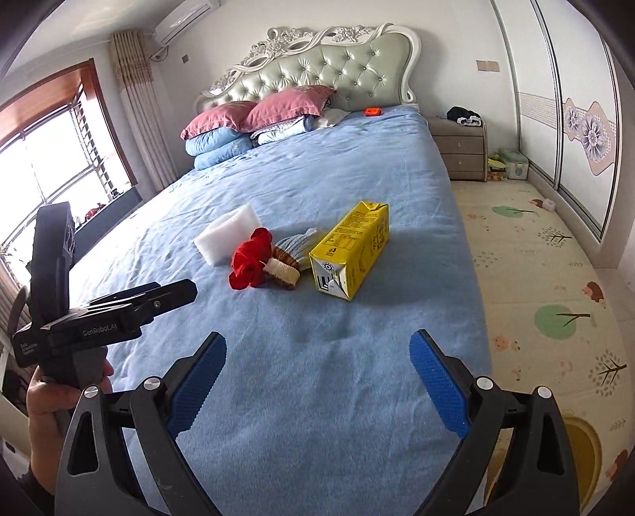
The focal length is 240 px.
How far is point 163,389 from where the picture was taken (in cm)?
6.4

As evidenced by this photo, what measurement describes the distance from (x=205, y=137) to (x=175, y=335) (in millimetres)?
1825

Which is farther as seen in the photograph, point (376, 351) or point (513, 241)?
point (513, 241)

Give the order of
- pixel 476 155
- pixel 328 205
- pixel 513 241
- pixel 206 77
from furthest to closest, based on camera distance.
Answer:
pixel 206 77
pixel 476 155
pixel 513 241
pixel 328 205

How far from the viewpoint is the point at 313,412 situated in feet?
0.511

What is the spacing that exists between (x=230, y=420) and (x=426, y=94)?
82.35 inches

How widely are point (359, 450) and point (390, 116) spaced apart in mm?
1430

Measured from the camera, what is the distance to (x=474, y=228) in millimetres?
1022

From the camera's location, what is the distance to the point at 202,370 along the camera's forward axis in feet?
0.275

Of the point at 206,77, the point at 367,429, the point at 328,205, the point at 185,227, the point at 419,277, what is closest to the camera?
the point at 367,429

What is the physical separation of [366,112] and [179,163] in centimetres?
196.9

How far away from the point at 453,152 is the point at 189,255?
64.72 inches

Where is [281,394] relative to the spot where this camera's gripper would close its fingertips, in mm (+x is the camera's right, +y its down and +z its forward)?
(-29, 64, 44)

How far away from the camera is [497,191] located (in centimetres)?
122.0

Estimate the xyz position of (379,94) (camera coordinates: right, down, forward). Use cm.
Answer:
(46.0, -125.8, 141.1)

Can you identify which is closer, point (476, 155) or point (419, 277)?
point (419, 277)

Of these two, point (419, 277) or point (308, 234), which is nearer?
point (419, 277)

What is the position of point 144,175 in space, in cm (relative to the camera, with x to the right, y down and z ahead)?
(-169.0, -90.8, 184.4)

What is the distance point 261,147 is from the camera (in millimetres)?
1448

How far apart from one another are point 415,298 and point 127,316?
0.756 feet

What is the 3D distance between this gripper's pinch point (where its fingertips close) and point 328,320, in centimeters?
9.6

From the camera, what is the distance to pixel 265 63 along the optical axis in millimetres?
1474

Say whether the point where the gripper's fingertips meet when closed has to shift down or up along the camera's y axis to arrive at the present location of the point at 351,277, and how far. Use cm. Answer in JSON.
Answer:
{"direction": "up", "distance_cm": 2.7}

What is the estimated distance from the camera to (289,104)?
130.3 cm

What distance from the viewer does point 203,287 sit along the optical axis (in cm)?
32.2

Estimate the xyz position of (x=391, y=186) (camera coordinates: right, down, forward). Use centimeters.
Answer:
(14.1, -14.9, 42.1)

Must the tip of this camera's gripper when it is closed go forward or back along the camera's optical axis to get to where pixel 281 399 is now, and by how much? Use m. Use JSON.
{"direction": "forward", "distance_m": 0.040}
